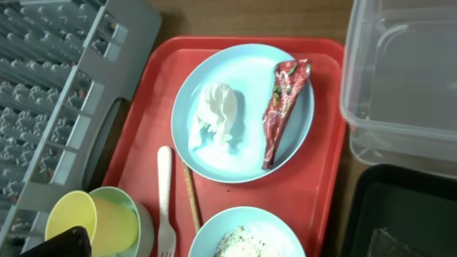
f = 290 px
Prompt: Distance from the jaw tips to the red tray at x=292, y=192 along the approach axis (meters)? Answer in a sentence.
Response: Depth-wise, along the approach, the red tray at x=292, y=192 lies in front of the fingers by 0.197 meters.

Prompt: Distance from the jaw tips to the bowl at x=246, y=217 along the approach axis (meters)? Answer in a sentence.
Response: Depth-wise, along the approach, the bowl at x=246, y=217 lies in front of the fingers by 0.167 meters.

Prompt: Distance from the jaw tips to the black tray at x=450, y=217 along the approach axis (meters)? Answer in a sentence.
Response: Depth-wise, along the approach, the black tray at x=450, y=217 lies in front of the fingers by 0.139 meters.

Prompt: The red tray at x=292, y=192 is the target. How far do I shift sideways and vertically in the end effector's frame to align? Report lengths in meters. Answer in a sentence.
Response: The alignment correction needed for the red tray at x=292, y=192 in the gripper's own frame is 0.069 meters to the right and 0.122 meters down.

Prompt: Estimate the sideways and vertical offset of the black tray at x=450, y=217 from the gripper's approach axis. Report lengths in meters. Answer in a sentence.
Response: The sideways and vertical offset from the gripper's axis to the black tray at x=450, y=217 is 0.202 meters to the right and 0.107 meters down.

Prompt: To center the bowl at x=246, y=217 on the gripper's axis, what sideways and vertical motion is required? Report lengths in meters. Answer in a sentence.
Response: The alignment correction needed for the bowl at x=246, y=217 in the gripper's frame is 0.017 meters to the right and 0.131 meters down.

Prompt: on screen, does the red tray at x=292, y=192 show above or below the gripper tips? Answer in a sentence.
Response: The red tray at x=292, y=192 appears above the gripper tips in the photo.

